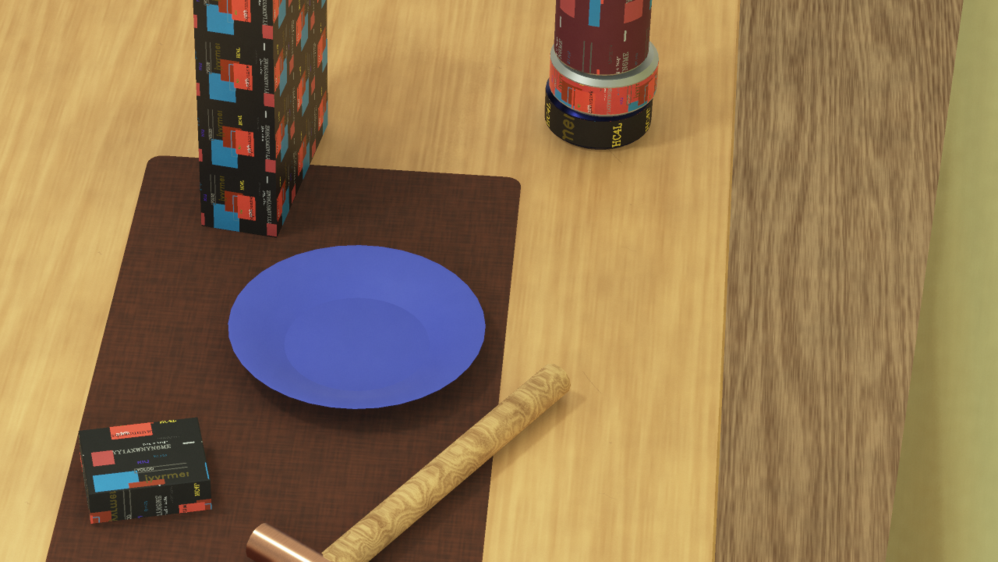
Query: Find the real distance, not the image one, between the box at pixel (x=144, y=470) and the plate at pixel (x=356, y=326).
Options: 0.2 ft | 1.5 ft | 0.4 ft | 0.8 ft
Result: 0.8 ft
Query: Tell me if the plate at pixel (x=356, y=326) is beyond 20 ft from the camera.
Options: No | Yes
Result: No
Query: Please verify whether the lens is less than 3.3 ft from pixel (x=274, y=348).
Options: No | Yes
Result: No
